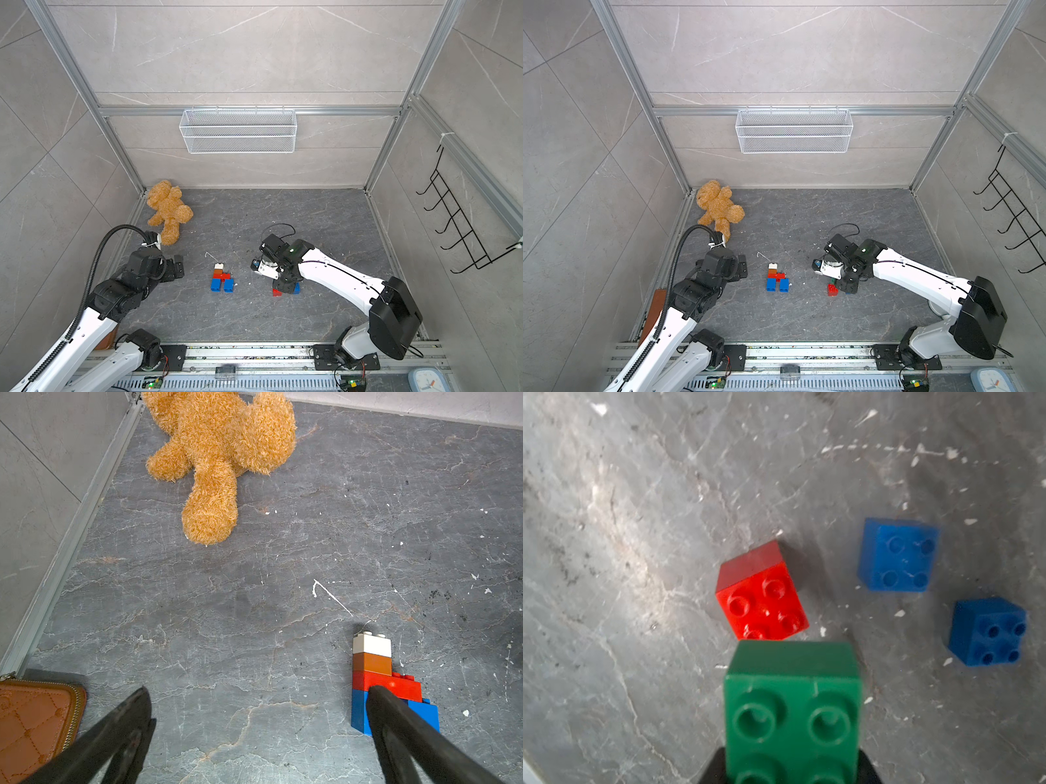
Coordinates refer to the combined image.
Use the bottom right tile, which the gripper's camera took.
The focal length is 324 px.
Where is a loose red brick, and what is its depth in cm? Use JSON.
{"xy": [760, 595], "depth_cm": 13.8}
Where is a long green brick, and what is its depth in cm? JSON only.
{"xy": [792, 690], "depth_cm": 6.8}
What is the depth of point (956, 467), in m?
0.170
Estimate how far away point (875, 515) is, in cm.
17.2
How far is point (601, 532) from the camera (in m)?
0.157
